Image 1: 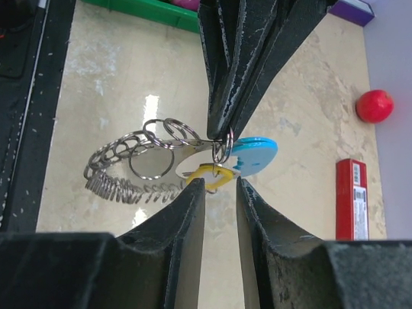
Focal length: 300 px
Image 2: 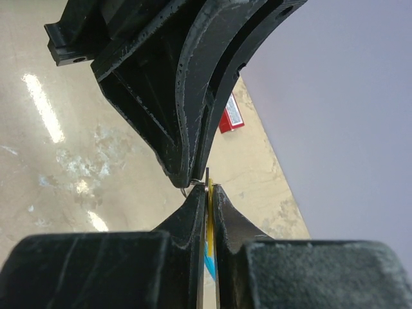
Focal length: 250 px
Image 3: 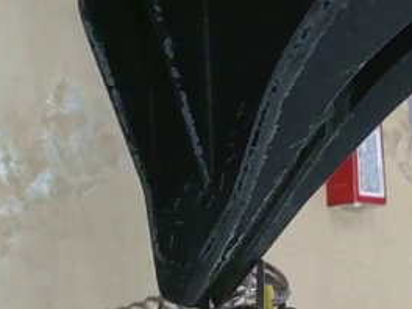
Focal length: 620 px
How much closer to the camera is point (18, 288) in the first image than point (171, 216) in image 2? 0.06 metres.
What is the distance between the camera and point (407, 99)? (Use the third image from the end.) 0.66 metres.
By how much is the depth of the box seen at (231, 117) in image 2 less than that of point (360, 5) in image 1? 0.12 metres.
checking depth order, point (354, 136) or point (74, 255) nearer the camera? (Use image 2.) Point (74, 255).
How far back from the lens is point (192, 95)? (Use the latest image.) 0.13 metres.
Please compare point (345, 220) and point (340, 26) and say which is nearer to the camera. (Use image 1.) Point (345, 220).
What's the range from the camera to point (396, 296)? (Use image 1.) 0.03 metres.
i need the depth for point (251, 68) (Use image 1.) 0.13 metres.
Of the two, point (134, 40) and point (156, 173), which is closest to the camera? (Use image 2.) Point (134, 40).
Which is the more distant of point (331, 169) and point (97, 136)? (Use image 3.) Point (97, 136).
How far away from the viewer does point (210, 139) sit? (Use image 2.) 0.15 metres.
